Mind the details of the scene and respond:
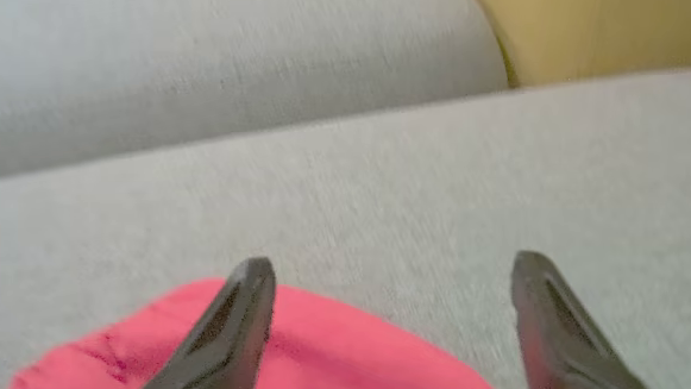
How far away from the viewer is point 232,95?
462mm

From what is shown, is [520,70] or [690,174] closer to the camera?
[690,174]

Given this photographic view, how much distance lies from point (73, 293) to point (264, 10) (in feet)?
1.076

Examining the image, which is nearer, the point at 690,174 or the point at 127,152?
the point at 690,174

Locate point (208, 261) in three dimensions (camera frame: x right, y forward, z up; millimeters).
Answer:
(-57, 251, -28)

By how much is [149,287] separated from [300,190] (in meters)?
0.082

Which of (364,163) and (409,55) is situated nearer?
(364,163)

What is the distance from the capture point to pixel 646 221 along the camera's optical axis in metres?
0.246

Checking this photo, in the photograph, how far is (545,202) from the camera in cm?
26.2

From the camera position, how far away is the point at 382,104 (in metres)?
0.478

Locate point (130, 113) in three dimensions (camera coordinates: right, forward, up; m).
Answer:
(-0.161, 0.457, 0.060)

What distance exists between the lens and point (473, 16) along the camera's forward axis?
0.519 metres

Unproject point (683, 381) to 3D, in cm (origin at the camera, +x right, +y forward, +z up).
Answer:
(11.3, 18.5, -6.2)

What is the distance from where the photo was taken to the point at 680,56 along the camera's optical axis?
437mm

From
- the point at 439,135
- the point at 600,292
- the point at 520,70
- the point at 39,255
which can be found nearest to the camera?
the point at 600,292

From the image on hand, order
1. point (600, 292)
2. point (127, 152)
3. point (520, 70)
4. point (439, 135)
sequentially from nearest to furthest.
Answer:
point (600, 292), point (439, 135), point (127, 152), point (520, 70)

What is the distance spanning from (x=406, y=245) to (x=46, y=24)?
0.417 metres

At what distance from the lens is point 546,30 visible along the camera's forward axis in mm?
490

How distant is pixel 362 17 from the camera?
50.2cm

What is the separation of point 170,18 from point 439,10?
22.7cm

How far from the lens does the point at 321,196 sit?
279 mm

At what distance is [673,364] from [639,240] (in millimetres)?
62

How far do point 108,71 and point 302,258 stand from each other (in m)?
0.299
